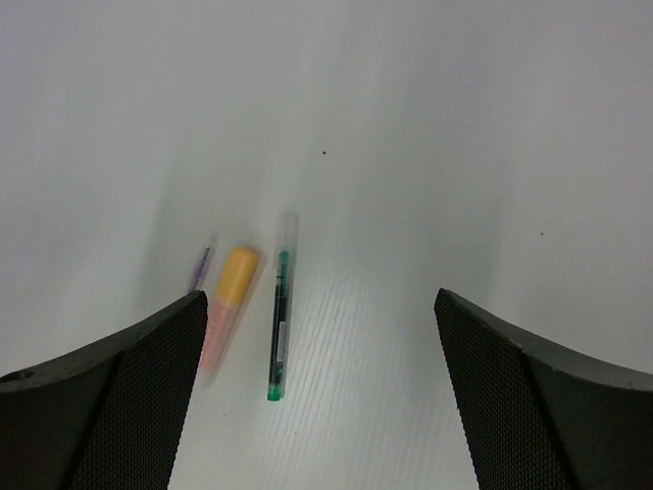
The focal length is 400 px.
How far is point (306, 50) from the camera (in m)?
0.340
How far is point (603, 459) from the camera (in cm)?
6.3
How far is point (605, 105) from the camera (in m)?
0.262
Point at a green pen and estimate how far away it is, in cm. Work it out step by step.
Position in the image: (289, 222)
Edges: (272, 400), (288, 213)
Span in pixels = √((288 - 272)² + (400 - 213)²) = 188 px
Real span ≈ 14.3 cm
Depth = focal length · real span / span in pixels = 400 · 14.3 / 188 = 30.4 cm
